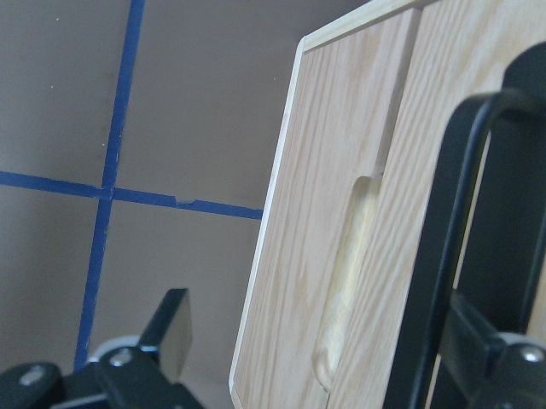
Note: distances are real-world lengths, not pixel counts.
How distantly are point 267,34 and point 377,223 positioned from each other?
21.5 centimetres

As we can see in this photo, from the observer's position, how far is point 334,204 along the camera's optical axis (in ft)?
0.818

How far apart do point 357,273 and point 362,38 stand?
0.474ft

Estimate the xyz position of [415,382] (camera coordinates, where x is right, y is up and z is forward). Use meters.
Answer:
(0.044, -0.059, 0.131)

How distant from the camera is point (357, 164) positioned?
23.2cm

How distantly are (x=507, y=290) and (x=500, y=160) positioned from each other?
4.6 centimetres

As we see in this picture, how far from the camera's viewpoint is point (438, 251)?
5.02 inches

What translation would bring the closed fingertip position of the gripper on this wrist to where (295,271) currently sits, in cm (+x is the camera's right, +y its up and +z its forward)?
(0.0, -1.0, 12.7)

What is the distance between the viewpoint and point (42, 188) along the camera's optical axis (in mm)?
306

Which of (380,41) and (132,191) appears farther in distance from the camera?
(132,191)

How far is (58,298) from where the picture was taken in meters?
0.324

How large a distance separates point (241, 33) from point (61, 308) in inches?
10.70

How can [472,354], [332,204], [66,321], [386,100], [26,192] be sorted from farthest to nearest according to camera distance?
[66,321] → [26,192] → [332,204] → [386,100] → [472,354]

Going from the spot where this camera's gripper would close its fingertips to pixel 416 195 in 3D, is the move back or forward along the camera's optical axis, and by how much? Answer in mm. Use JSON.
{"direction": "forward", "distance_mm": 25}

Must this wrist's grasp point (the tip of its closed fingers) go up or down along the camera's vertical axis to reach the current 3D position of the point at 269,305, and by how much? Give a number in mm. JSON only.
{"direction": "down", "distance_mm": 44}

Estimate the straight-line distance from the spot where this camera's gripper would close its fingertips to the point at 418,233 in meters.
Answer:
0.061

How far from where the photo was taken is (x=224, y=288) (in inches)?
14.61

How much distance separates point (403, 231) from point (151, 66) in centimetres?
23.9

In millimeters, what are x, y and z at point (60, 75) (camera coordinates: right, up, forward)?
(-163, 96, 297)

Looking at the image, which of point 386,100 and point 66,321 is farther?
point 66,321

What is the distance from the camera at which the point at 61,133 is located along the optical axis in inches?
11.97

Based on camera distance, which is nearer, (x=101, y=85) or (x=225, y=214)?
(x=101, y=85)

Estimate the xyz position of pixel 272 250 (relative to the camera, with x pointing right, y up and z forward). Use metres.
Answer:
(-0.006, -0.040, 0.335)

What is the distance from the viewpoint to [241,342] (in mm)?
371

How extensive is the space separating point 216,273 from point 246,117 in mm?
143

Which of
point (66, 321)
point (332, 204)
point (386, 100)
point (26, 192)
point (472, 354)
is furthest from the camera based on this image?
point (66, 321)

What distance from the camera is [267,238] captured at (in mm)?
351
